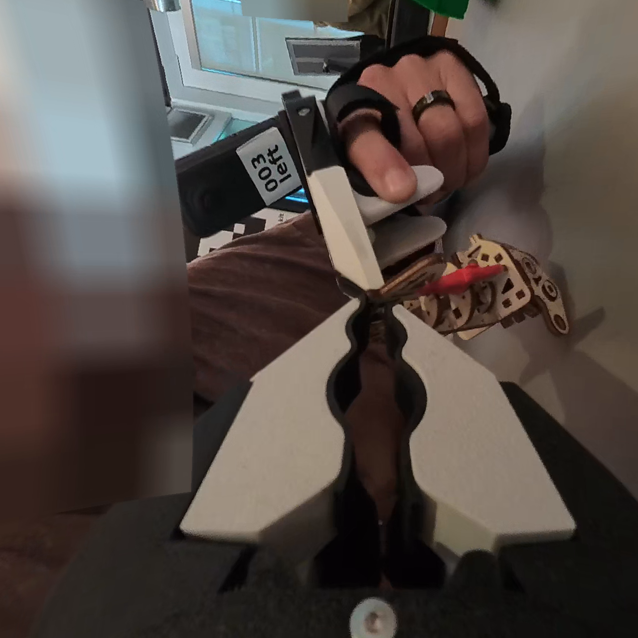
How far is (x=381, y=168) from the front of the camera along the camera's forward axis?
0.569 feet

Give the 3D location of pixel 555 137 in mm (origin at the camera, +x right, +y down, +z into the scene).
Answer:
(132, -100, 212)

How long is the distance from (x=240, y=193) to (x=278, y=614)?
25.3cm

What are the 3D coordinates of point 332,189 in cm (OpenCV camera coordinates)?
(0.8, -5.2, 17.1)

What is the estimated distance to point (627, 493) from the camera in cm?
6.0

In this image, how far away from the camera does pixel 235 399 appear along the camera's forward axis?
0.094 m

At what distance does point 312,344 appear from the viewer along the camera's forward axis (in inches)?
4.33

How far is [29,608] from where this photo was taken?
303 mm

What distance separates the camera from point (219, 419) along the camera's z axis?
0.290ft

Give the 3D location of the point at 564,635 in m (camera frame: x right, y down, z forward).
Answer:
(0.030, 0.038, 0.041)

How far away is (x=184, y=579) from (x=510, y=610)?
0.045m

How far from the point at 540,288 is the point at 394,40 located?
2.412 feet

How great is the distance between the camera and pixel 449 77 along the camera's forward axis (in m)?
0.216

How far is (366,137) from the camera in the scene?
18.4cm

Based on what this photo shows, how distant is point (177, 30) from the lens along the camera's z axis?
498.4cm
